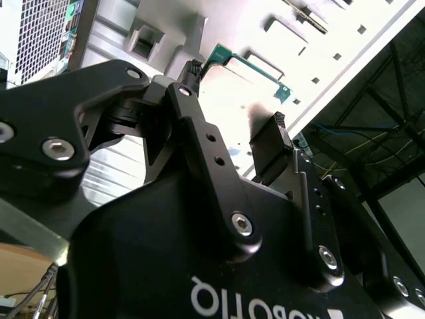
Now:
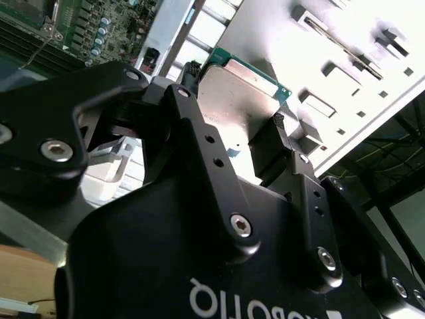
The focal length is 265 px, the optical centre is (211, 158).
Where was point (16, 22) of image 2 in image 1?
out of view
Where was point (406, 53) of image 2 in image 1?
[352, 1]
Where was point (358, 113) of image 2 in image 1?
[312, 79]
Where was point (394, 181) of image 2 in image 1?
[385, 175]
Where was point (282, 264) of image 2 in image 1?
on the gripper
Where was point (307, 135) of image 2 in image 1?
hidden
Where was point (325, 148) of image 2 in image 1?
hidden
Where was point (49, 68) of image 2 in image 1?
out of view
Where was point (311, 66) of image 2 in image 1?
[251, 20]
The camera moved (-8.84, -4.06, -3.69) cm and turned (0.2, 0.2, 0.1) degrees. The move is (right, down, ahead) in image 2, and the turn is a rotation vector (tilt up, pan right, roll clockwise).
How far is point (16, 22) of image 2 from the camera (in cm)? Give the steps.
Same point in image 1: out of view, so can't triangulate
Depth by eye ≈ 30.9 cm
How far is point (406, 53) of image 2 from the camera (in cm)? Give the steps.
Same point in image 1: (352, 1)
Lens distortion: too large to triangulate
Depth by eye ≈ 31.9 cm
